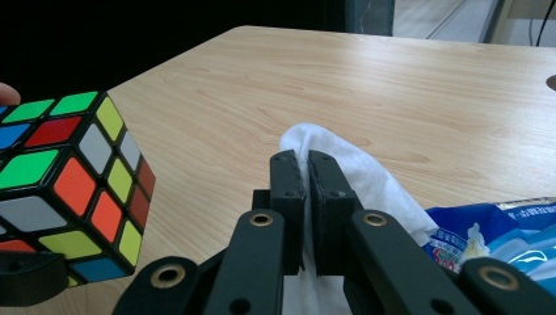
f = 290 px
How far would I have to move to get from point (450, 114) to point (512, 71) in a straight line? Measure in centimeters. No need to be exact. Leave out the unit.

11

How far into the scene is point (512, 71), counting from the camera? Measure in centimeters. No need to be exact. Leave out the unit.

30

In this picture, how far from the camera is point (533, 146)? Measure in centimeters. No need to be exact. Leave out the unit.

22

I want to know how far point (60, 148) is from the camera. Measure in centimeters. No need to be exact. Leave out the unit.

9

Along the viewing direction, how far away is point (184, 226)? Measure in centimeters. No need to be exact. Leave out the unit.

22

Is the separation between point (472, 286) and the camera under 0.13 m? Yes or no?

Yes.

